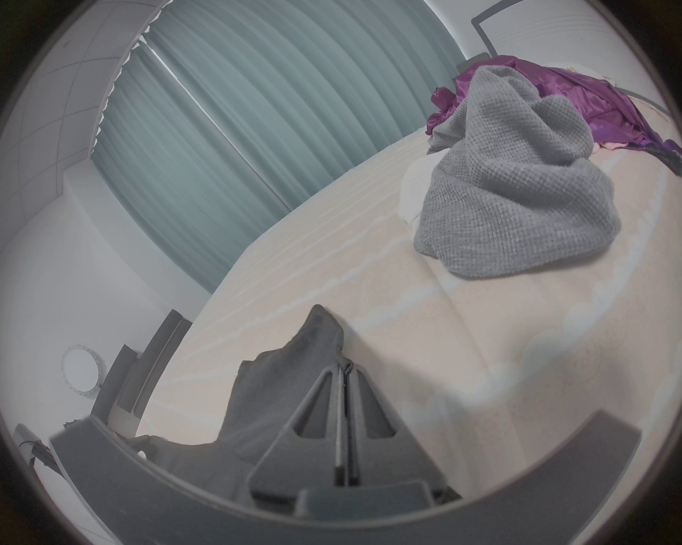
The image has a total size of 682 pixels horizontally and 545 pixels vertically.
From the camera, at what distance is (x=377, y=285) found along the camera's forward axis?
6.77 inches

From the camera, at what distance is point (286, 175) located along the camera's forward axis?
1207mm

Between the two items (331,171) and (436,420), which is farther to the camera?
(331,171)

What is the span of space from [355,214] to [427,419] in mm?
326

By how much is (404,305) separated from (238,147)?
153.3cm

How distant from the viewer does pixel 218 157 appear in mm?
1096

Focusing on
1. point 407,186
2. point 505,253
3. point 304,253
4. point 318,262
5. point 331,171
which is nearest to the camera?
point 505,253

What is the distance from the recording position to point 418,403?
0.085 meters

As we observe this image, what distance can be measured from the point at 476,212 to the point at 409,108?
1.300 meters

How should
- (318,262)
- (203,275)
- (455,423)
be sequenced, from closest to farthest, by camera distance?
(455,423) < (318,262) < (203,275)

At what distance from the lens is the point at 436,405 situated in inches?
3.08

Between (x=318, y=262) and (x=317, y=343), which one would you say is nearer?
(x=317, y=343)

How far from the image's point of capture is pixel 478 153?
89 millimetres

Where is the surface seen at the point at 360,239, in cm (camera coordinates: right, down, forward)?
(2.7, -4.7, 25.8)

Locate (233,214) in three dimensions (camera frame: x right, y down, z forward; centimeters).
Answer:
(-92.1, -50.1, 140.6)

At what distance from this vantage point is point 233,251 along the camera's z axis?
1.669 m

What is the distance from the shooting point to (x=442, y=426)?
0.068 meters

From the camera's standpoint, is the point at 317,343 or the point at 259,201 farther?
the point at 259,201

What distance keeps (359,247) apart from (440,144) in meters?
0.189

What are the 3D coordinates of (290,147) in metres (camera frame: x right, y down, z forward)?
(-0.340, -0.853, 1.076)

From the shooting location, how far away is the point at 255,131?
99.7 cm

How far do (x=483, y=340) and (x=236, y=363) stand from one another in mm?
284

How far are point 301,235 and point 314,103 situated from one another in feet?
3.423
